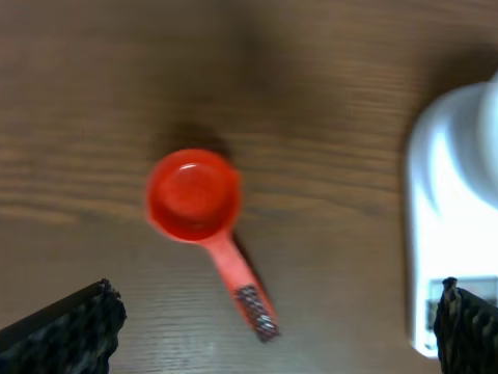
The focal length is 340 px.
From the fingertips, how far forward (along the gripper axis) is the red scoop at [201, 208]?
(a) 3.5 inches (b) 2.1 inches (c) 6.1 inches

c

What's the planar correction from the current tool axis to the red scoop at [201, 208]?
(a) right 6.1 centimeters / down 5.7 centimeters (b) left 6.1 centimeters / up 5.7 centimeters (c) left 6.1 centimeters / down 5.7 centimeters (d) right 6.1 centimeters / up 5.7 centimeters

c

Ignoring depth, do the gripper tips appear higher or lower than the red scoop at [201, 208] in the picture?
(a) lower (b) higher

a

